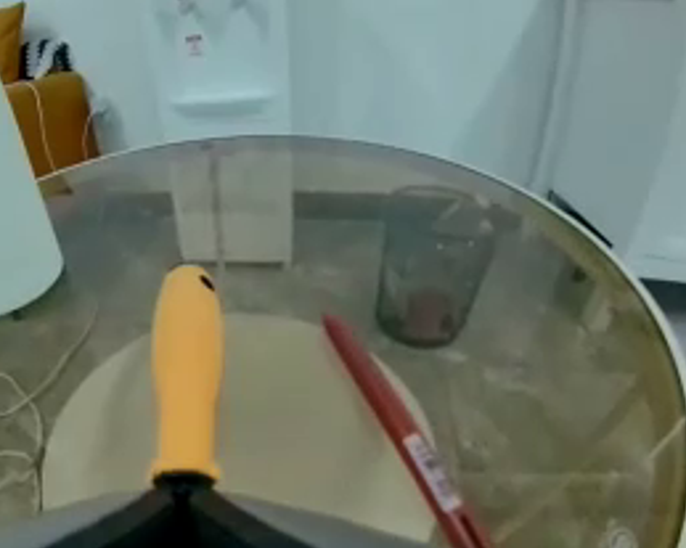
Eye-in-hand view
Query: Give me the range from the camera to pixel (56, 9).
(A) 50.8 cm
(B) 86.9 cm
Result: B
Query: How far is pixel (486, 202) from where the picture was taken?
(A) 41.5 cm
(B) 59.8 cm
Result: A
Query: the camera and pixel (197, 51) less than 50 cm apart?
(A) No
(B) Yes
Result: A
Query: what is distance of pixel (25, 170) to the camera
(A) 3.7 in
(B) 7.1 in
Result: B
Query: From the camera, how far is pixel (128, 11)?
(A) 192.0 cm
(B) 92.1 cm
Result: B
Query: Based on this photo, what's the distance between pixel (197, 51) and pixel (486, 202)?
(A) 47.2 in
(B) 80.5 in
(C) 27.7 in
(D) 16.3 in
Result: C
